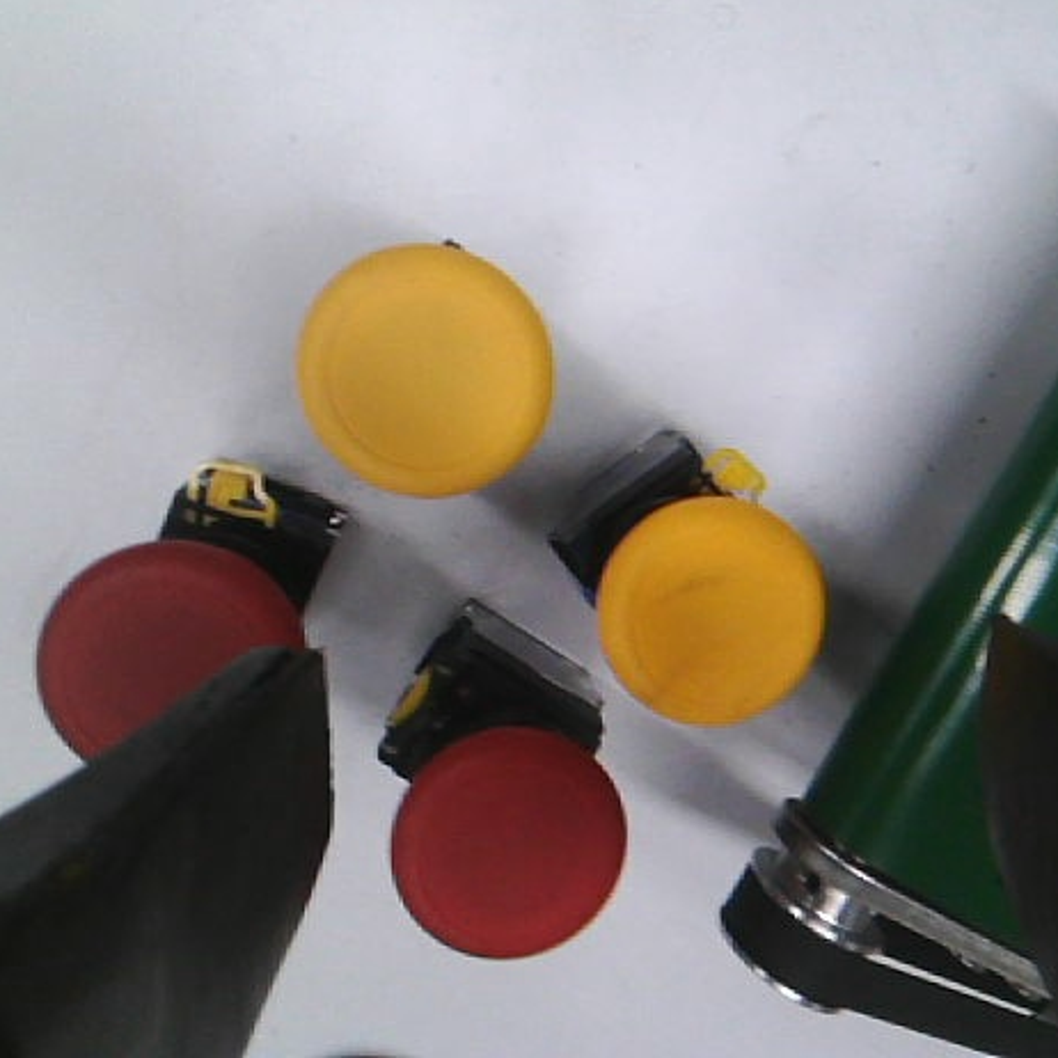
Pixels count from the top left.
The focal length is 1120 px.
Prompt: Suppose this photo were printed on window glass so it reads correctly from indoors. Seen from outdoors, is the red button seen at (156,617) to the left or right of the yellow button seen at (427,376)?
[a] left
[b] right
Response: b

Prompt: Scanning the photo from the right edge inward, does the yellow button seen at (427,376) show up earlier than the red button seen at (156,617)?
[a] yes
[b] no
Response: a

